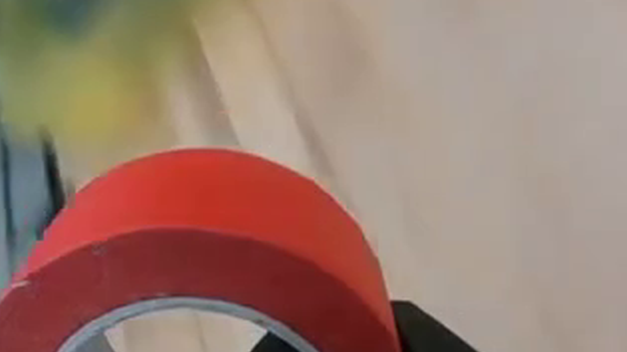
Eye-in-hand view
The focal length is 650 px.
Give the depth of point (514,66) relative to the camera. 10.6 inches.
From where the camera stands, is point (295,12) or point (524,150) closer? Point (524,150).
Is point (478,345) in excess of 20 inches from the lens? No.
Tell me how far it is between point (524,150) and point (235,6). 9.1 inches.
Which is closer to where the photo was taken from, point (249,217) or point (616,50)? Point (249,217).
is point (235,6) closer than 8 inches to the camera No.
